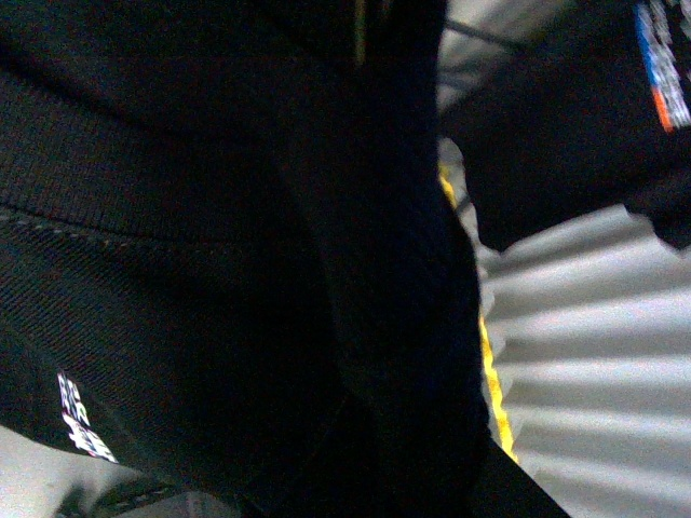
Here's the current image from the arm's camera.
What's the depth to pixel (158, 386)? Tell me briefly.
Answer:
Somewhere near 95 mm.
Where in the image do you see a black T-shirt, and how far from the camera (in millimeters)? (Use "skip" if it's out of view.)
Answer:
(217, 248), 87 mm
